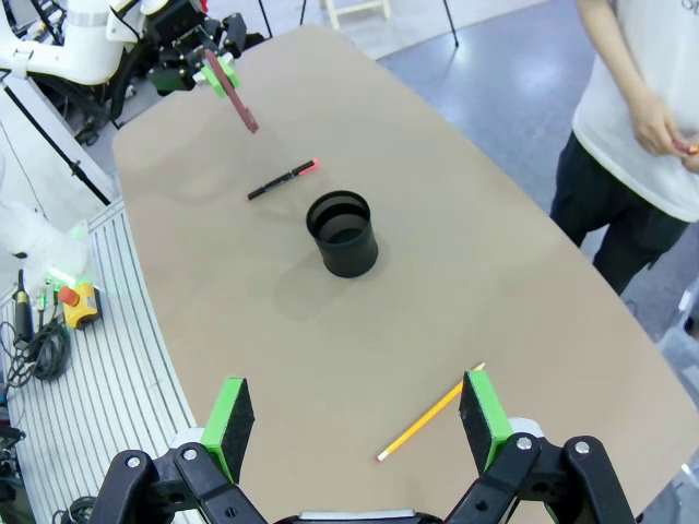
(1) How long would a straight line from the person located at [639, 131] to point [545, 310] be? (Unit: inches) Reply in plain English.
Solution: Measured point to point, the person located at [639, 131] and point [545, 310] are 12.5 inches apart.
